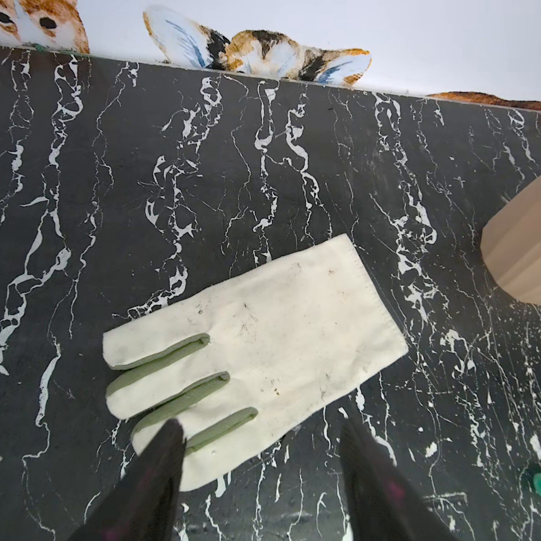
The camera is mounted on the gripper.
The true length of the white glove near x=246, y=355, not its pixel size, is 22.5 centimeters.
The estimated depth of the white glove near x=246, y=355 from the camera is 26.5 centimeters.
